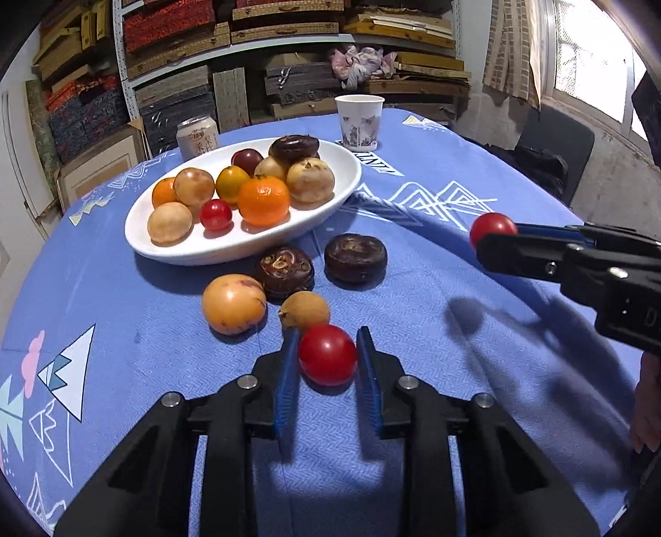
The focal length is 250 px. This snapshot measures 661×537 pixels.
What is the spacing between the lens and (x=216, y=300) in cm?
13.8

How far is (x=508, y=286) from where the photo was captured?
16.3 centimetres

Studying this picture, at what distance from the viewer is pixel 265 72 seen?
967 millimetres

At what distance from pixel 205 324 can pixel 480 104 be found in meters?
1.813

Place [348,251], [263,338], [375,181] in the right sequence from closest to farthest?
[263,338], [348,251], [375,181]

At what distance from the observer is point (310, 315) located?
0.446 feet

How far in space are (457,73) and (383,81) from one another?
54.4 centimetres

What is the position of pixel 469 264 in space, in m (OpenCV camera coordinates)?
(0.117, -0.007, 0.186)

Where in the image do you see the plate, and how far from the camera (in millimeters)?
(331,207), 182 millimeters

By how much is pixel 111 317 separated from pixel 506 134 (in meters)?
1.772

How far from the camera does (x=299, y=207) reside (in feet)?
0.767

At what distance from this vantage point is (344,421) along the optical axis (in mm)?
115

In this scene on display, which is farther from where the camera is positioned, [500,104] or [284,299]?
[500,104]

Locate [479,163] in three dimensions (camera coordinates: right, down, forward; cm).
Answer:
(24.5, -17.5, 32.8)

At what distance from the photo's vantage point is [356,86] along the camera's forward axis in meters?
1.009

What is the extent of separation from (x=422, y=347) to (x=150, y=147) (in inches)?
57.72

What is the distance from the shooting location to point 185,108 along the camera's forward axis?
925mm

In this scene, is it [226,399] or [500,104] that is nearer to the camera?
[226,399]
